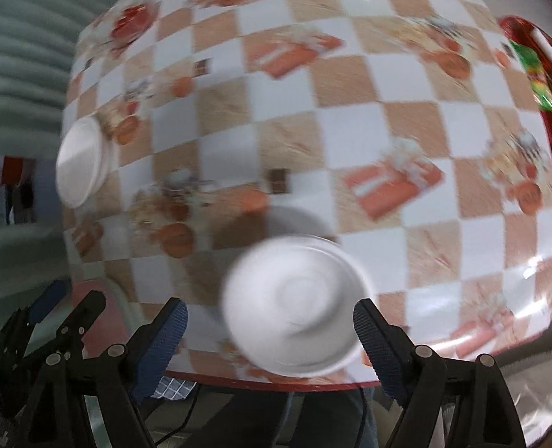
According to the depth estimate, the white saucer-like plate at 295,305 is 220 millimeters from the camera.
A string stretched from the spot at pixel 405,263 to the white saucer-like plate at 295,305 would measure 114 millimeters.
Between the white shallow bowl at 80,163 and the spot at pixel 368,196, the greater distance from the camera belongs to the white shallow bowl at 80,163.
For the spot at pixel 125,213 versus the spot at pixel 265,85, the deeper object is the spot at pixel 125,213.
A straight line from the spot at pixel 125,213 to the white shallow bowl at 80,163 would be 104 millimeters long.
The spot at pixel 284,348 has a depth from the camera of 211 millimeters.
